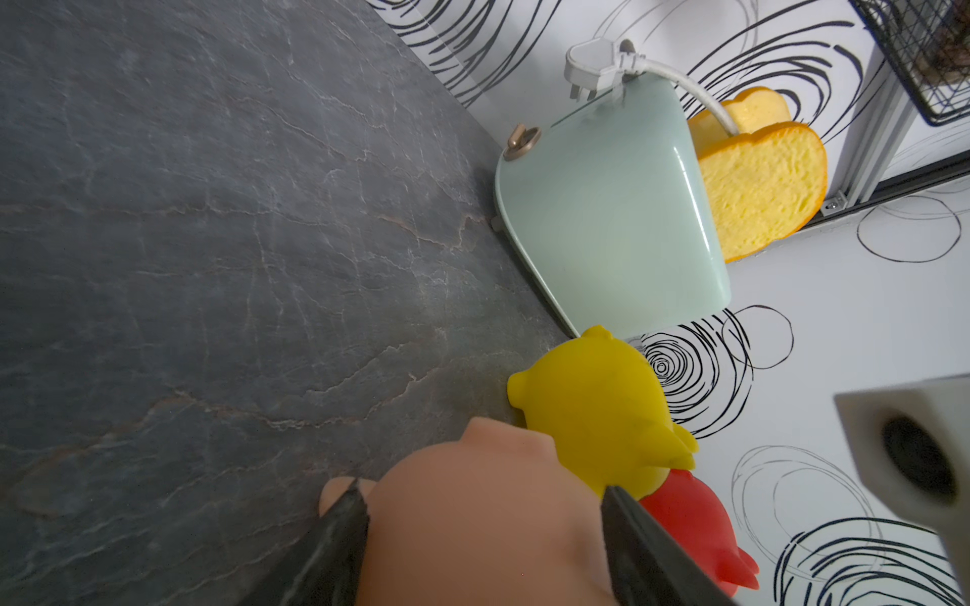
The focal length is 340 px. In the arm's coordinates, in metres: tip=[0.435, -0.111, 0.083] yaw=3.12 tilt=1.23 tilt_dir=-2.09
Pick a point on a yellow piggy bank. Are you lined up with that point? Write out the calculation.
Yellow piggy bank: pixel (587, 394)
Going straight down, the gripper lands at: (470, 498)
Gap right in the image: about 0.135 m
Gap up in the image: about 0.059 m
Image right, in the arm's axes = (cos(yaw), sin(yaw)) = (cos(3.12), sin(3.12)) = (-1.000, 0.022)
Image up, in the arm's axes = (-sin(yaw), cos(yaw)) = (-0.022, -1.000)
Move = gap right * image right + gap up * image up = 0.135 * (-1.000, 0.022) + 0.059 * (-0.022, -1.000) = (-0.136, -0.056) m
Target = tip + move = (0.435, -0.111) + (-0.136, -0.056) = (0.299, -0.167) m
Distance to move = sqrt((-0.136)^2 + (-0.056)^2) = 0.147 m
Lined up (within 0.02 m)? 0.147 >= 0.02, so no
